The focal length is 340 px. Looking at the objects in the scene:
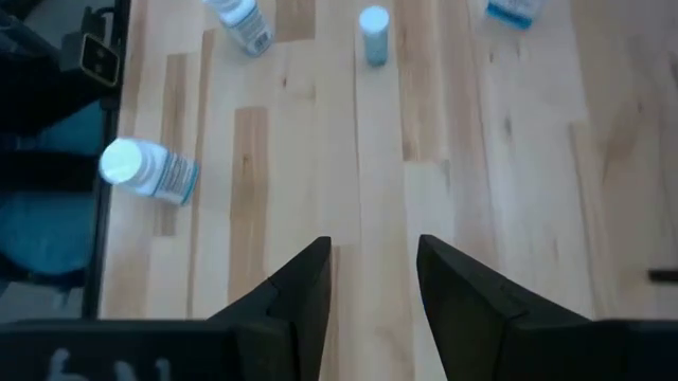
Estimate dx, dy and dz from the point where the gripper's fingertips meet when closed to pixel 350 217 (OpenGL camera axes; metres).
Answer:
(-0.004, -0.005, -0.225)

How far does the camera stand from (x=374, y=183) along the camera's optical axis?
0.34m

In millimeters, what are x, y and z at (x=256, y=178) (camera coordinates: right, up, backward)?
(-90, 16, -356)

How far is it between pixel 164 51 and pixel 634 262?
525mm

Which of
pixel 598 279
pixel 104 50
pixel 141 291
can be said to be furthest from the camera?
pixel 104 50

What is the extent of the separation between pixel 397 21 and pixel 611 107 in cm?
22.4

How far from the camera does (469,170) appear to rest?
0.33 meters

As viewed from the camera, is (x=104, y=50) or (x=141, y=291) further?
(x=104, y=50)

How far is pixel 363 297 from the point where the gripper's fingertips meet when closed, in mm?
223

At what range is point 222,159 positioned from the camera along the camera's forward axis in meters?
0.37

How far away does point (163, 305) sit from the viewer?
344 mm

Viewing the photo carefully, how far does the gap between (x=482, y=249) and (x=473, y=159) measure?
0.09m

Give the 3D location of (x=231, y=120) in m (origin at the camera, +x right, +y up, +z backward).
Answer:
(-0.122, 0.080, -0.373)

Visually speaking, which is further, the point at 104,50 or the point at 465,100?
the point at 104,50

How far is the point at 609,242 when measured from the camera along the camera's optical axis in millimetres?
297

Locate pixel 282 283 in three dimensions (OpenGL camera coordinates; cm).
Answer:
(-1.3, -1.9, -7.2)

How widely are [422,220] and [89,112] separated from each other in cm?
39.6

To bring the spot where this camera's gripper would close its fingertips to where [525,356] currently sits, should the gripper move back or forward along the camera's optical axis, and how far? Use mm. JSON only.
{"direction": "back", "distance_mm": 57}

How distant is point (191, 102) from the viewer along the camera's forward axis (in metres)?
0.39

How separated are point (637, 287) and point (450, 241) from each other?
0.511 feet

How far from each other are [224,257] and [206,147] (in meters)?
0.12

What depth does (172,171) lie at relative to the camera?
0.32 meters

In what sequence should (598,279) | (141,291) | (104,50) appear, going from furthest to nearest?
(104,50) > (141,291) > (598,279)

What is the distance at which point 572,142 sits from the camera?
318mm

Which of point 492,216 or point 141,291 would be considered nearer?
point 492,216

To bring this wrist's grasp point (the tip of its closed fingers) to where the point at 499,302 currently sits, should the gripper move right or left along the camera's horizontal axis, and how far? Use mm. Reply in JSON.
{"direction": "right", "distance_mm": 19}

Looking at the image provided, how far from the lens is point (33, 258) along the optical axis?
1.219 ft
